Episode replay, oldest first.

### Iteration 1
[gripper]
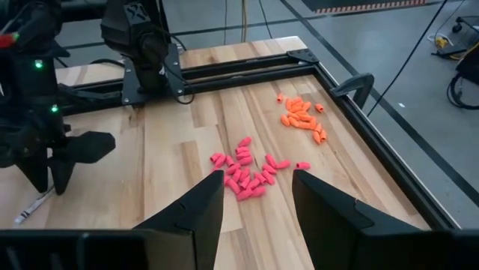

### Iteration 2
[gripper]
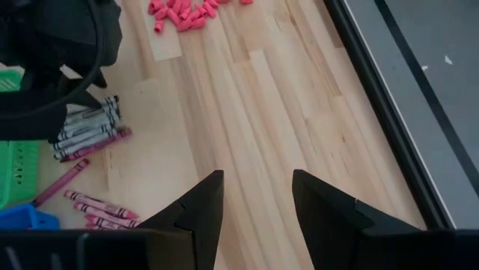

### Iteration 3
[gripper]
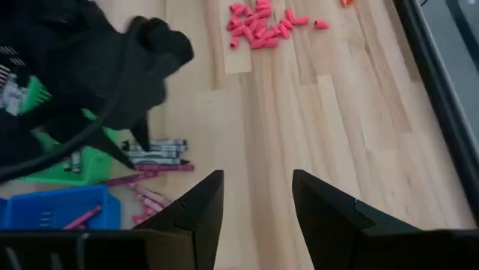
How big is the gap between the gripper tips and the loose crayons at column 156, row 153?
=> Around 0.257 m, I'd say.
